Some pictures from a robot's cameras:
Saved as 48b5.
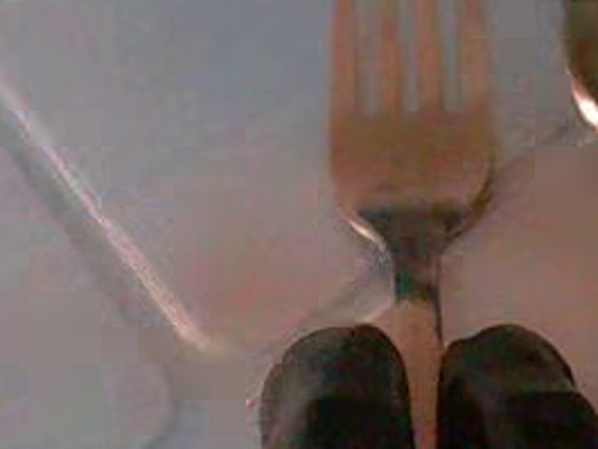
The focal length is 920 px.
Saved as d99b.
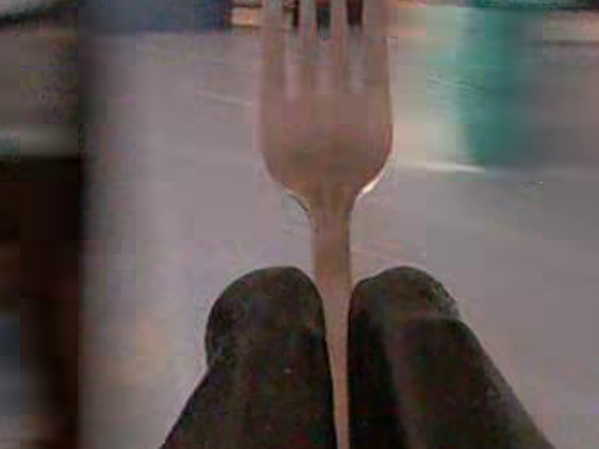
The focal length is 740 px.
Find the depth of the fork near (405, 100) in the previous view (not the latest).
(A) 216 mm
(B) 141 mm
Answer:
(B)
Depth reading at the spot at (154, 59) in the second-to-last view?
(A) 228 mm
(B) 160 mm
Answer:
(B)
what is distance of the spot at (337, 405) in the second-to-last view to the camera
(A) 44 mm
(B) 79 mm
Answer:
(B)
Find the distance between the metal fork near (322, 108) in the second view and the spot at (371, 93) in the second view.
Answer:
9 mm
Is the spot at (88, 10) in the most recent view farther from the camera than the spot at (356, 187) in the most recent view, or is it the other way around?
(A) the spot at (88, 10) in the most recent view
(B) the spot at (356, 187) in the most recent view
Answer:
(A)
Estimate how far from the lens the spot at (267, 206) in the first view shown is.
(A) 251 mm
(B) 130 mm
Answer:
(B)
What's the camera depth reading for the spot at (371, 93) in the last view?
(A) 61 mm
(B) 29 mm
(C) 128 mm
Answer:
(C)
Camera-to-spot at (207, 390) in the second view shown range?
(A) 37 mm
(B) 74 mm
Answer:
(B)
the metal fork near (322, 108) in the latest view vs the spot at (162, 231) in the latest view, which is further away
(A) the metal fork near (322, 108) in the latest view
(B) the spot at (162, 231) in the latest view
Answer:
(B)
